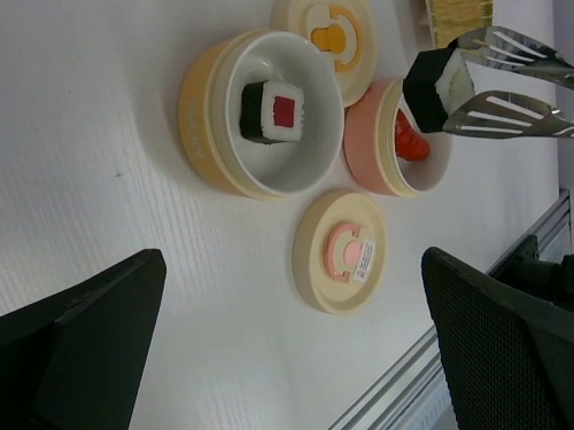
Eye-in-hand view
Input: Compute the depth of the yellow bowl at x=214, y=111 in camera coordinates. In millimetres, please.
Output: approx. 267 mm
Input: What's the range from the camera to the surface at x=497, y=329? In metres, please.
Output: approx. 0.095 m
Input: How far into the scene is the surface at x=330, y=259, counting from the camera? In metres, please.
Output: approx. 0.396 m
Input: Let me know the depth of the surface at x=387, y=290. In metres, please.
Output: approx. 0.495 m
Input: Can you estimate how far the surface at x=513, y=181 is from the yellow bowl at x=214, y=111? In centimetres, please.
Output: approx. 61.0 cm
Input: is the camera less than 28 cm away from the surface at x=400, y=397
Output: nope
